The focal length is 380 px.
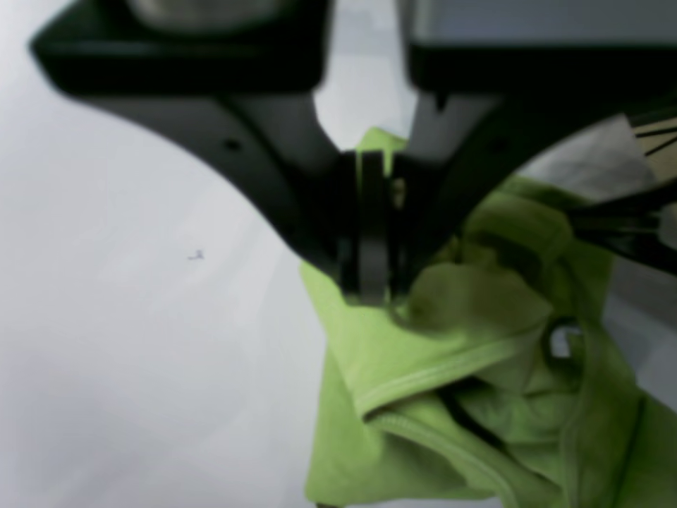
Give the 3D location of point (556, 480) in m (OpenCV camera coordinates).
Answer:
(0.100, 0.104, 0.170)

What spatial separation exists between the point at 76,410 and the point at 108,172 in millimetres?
122

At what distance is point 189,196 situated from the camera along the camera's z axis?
0.206 meters

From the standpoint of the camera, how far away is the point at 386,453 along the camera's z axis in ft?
0.545

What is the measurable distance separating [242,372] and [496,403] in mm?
135

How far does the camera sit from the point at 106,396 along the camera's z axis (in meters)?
0.205

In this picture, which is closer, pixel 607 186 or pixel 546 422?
pixel 546 422

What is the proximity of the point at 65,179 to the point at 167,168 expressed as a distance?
1.87 inches

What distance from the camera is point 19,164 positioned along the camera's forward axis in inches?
7.78

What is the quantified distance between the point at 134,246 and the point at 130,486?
126 millimetres

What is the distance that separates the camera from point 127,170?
0.204 m

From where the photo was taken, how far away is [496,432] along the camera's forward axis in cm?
17.5

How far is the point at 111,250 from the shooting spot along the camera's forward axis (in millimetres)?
204

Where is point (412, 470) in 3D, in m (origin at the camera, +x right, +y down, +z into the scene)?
(0.034, 0.099, 0.173)

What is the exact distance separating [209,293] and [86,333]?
0.060m

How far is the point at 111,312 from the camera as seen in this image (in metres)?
0.204

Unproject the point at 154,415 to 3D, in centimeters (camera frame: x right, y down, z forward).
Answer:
(-9.7, 8.6, 21.0)

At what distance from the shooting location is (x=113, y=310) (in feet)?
0.671

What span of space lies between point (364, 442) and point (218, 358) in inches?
3.68
